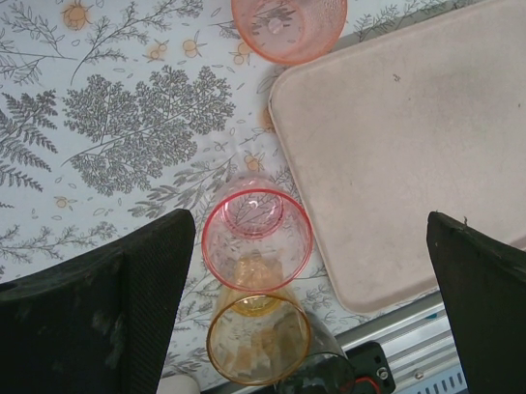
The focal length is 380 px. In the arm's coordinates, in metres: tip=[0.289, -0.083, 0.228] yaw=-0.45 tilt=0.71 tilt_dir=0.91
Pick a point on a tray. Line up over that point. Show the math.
Tray: at (476, 114)
Going straight down, the gripper lands at: (271, 151)
Offset right in the image ~ 0.211 m
Offset up in the image ~ 0.034 m
Image right, in the arm's axes = (cos(yaw), sin(yaw)) = (cos(-0.45), sin(-0.45)) = (0.900, -0.435)
Image up, in the arm's axes = (-sin(yaw), cos(yaw)) = (0.435, 0.900)
Move = offset right * image right + offset up * image up = 0.211 * (0.900, -0.435) + 0.034 * (0.435, 0.900) = (0.205, -0.061) m
Target = tip + move = (0.289, -0.083) + (0.205, -0.061) = (0.494, -0.144) m
Distance to move = sqrt(0.205**2 + (-0.061)**2) = 0.214 m
Lined up to begin with (within 0.02 m)? 0.214 >= 0.02, so no
